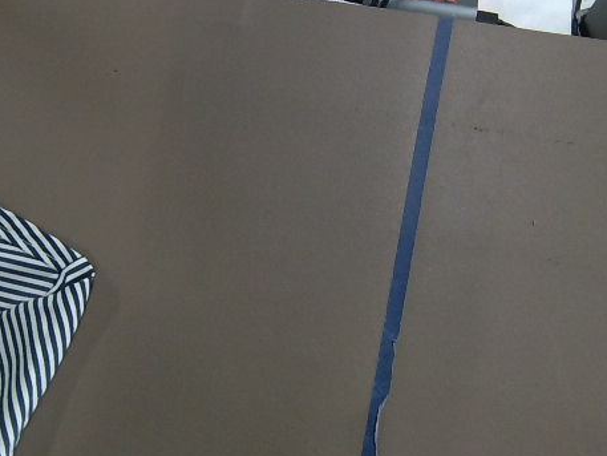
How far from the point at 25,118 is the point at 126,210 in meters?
0.10

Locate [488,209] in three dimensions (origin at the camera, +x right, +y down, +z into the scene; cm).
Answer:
(11.7, -1.2, 39.2)

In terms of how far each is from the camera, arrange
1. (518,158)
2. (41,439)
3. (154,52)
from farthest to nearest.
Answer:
1. (154,52)
2. (518,158)
3. (41,439)

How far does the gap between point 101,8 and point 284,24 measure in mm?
131

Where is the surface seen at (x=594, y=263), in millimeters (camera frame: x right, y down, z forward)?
(179, 22, 381)

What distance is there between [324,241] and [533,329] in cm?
13.7

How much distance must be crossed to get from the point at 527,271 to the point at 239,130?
0.672 ft

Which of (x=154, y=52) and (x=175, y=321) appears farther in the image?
(x=154, y=52)

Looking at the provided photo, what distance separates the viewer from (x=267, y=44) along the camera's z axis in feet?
1.40

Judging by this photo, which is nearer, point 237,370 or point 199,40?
point 237,370

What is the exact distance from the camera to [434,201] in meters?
0.39

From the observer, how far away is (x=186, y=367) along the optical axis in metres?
0.37

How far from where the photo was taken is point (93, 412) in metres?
0.36

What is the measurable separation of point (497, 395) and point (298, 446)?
12.1 cm

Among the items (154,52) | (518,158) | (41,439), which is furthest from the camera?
(154,52)

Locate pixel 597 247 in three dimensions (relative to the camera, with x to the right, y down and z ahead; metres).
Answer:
(0.182, 0.012, 0.383)

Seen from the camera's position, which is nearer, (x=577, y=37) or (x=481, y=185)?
(x=481, y=185)

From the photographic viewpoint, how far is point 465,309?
0.38 m

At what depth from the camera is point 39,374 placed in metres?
0.37

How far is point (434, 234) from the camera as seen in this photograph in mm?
388

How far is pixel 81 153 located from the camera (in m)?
0.41

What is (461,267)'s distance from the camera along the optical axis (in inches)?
15.03

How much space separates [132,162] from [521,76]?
0.27m
